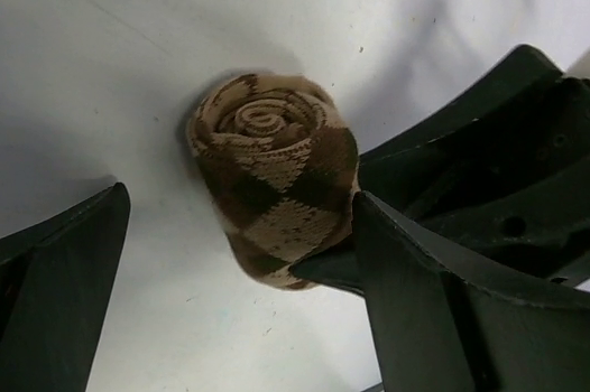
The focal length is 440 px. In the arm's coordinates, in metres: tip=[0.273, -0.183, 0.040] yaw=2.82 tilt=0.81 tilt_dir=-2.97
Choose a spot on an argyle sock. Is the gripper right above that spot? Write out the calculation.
Argyle sock: pixel (275, 177)
Going straight down, the gripper lands at: (233, 194)
Error right in the image ≈ 0.009 m
Error up in the image ≈ 0.009 m
Image right, in the arm's axes = (cos(yaw), sin(yaw)) = (cos(2.82), sin(2.82)) = (-0.949, 0.316)
Image up, in the arm's axes = (-sin(yaw), cos(yaw)) = (-0.316, -0.949)
Move = error right × image right + error up × image up = 0.009 × (-0.949, 0.316) + 0.009 × (-0.316, -0.949) = (-0.011, -0.006) m
Target = tip + move = (0.273, -0.183) + (-0.011, -0.006) = (0.262, -0.189) m
Distance to move = √((-0.011)² + (-0.006)²) = 0.013 m
Lined up (within 0.02 m)? 0.013 < 0.02, so yes
